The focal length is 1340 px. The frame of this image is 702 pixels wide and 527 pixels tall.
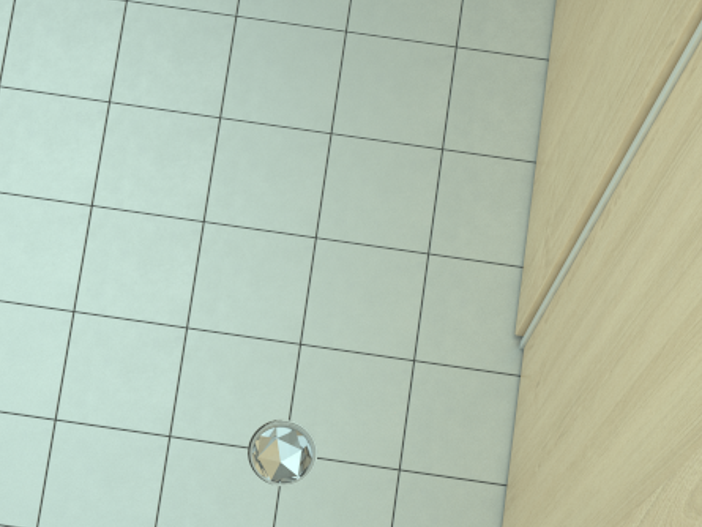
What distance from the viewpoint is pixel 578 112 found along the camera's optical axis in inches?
150

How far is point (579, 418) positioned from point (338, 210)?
4.11ft

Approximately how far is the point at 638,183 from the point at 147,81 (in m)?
1.70

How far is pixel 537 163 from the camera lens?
168 inches

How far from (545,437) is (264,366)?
0.86m

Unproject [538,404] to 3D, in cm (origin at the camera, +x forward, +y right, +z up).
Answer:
(364, 49, -35)

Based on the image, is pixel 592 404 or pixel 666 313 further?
pixel 592 404

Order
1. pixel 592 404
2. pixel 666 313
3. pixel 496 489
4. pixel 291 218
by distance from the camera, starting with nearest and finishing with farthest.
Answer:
pixel 666 313 < pixel 592 404 < pixel 496 489 < pixel 291 218

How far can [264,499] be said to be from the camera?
3743 mm

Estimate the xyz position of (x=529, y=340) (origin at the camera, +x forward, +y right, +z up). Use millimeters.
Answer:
(3972, 493, -211)

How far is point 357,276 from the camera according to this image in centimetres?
408

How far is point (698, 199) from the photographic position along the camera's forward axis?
8.72 feet

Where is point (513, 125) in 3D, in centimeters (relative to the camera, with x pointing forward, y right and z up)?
(436, 46, 36)

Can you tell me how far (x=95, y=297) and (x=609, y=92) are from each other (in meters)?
1.44

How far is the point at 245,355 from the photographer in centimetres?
393

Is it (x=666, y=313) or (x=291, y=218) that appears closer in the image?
(x=666, y=313)

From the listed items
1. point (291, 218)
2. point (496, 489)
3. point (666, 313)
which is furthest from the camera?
point (291, 218)

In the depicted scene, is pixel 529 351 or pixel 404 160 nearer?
pixel 529 351

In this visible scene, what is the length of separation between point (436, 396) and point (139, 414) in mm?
832

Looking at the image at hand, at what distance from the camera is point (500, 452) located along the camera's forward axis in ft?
12.7

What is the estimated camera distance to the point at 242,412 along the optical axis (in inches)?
152

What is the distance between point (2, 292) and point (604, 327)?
5.67 feet

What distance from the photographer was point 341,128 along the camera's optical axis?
14.1 ft
